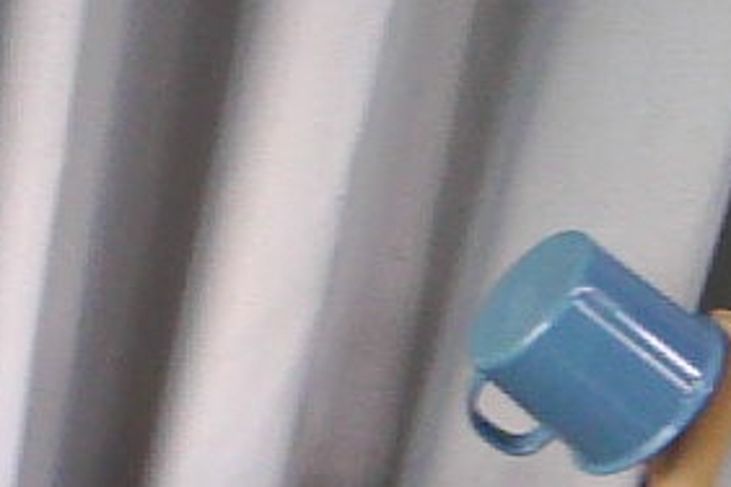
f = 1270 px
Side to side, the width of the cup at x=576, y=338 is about 3.6 inches.
